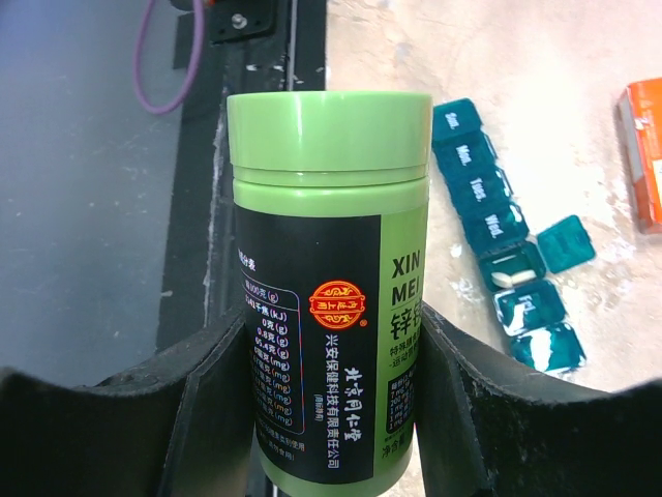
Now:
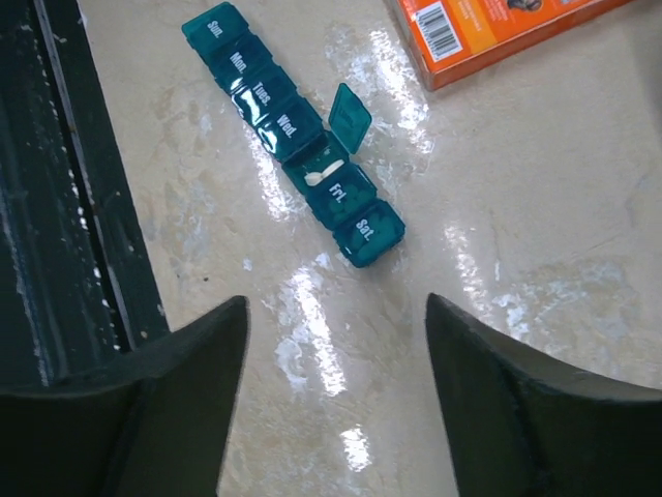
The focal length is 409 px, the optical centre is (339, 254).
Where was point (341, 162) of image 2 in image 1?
[533, 274]
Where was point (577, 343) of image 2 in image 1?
out of view
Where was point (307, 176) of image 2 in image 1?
[495, 274]
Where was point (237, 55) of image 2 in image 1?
[464, 148]
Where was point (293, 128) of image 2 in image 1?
[499, 230]
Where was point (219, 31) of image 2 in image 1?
[455, 123]
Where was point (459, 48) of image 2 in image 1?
out of view
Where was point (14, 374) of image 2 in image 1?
hidden
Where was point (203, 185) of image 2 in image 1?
hidden
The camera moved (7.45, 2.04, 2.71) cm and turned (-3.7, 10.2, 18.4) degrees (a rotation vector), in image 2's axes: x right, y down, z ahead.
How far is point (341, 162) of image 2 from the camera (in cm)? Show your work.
In image 1: (533, 274)
Lens distortion: small
With the camera's turn undone = (533, 274) rotated by (3.7, -10.2, -18.4) degrees = (444, 200)
Parallax in x = 444 − 341 = 103 px
Pixels from centre = 444 − 339 = 105 px
Depth = (focal length × move right − pixels from centre × move ahead) / parallax = (409 × 7.45 − 105 × 2.71) / 103 = (3047.05 − 284.55) / 103 = 2762.5 / 103 = 26.8 cm
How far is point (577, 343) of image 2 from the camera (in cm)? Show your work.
In image 1: out of view, so can't triangulate
Depth by eye ≈ 24.3 cm
